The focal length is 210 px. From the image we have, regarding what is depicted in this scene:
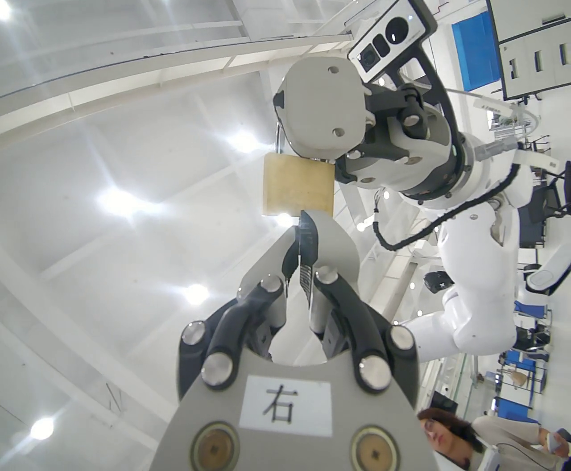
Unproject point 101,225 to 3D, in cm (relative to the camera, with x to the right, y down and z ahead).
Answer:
(-263.3, 4.4, 293.3)

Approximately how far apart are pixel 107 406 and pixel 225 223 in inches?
134.64

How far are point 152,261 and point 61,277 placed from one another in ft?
3.684

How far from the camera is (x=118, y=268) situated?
3.031 m

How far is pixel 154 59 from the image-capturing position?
2787 millimetres

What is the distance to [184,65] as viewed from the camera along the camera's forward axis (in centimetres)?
301.2

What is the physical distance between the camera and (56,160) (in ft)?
8.509

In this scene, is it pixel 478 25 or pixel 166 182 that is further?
pixel 166 182

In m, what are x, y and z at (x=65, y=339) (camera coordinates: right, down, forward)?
(-2.929, 1.572, 2.558)

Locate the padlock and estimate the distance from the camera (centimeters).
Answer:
[298, 189], 14.3 centimeters

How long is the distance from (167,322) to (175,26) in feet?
16.668

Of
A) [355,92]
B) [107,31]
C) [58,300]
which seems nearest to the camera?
[355,92]

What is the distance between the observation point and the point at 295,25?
4.430 metres

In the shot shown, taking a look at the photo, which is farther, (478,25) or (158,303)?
(158,303)

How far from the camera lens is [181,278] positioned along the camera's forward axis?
3.576 meters

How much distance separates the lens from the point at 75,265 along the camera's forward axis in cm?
271.6

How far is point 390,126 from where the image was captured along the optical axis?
12.6 cm

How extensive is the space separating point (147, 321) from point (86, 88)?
3336 mm
